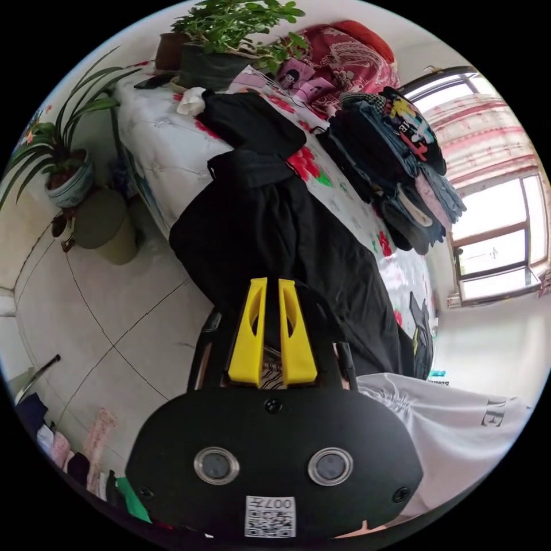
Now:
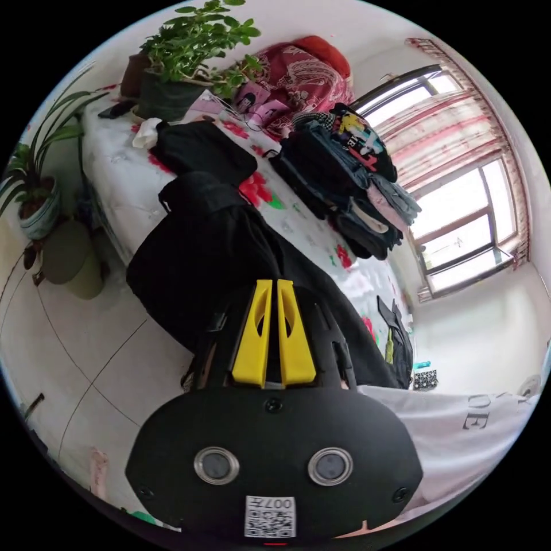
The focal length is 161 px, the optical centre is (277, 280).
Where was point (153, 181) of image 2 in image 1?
[201, 146]
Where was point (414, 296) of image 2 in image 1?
[443, 300]
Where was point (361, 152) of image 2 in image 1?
[412, 139]
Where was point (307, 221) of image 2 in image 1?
[353, 202]
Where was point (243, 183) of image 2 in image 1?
[292, 156]
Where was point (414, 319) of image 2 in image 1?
[440, 324]
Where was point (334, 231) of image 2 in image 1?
[377, 217]
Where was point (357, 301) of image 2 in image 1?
[393, 293]
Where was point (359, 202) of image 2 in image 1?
[406, 191]
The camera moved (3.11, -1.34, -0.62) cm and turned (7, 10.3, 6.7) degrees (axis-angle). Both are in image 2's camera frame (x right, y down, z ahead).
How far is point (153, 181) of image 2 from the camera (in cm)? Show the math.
In image 1: (201, 146)
Lens distortion: too large to triangulate
Depth ≈ 22.0 cm
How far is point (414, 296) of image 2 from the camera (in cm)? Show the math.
In image 1: (443, 300)
Lens distortion: too large to triangulate
Depth ≈ 206.0 cm
